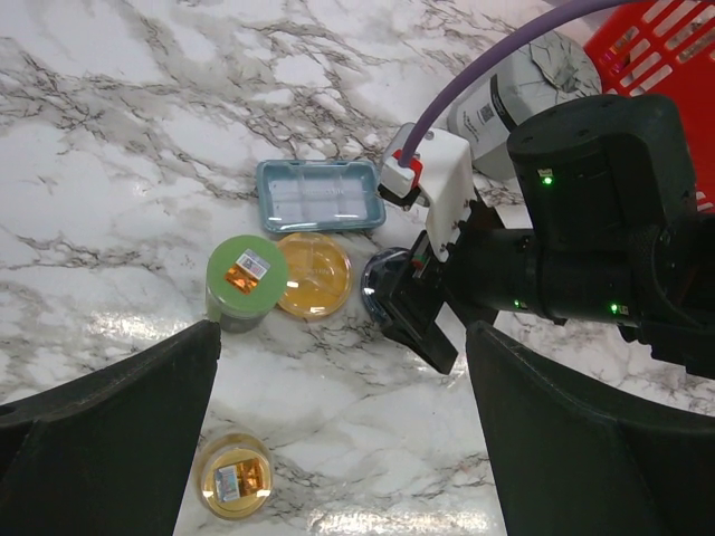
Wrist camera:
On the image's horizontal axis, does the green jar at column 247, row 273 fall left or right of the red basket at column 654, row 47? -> left
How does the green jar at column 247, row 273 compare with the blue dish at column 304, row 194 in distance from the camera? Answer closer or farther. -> closer
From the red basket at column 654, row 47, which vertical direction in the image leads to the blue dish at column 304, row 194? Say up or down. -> down
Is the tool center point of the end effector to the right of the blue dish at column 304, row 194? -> Yes.
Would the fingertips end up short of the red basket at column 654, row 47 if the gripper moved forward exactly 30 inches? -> No.
